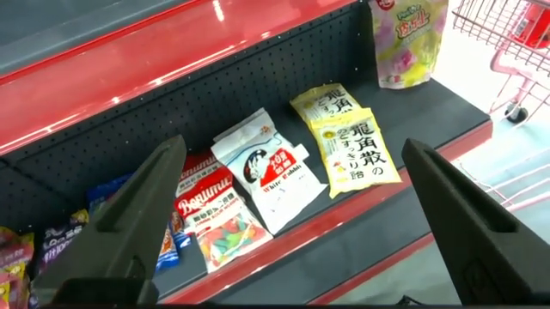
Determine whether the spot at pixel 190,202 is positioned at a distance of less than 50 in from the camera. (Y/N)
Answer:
Y
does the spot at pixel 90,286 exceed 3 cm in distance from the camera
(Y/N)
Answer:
Y
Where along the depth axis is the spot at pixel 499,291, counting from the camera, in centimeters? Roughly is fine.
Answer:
7 cm
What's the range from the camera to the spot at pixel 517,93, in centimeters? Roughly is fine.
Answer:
104 cm
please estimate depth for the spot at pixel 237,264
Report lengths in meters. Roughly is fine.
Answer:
0.50 m
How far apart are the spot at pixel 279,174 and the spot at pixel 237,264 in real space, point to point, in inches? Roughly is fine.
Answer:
7 in
